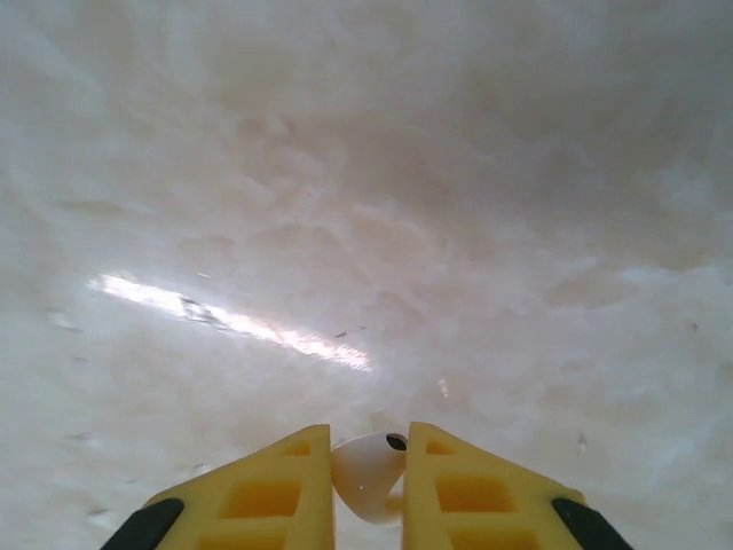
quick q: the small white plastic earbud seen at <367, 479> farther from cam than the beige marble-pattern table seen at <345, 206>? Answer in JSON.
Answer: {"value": false}
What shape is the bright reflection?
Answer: It is a long, thin diagonal streak.
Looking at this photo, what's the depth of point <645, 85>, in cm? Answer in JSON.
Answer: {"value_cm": 12.9}
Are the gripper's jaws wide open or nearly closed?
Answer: Nearly closed
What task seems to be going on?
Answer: Gripping a small white object
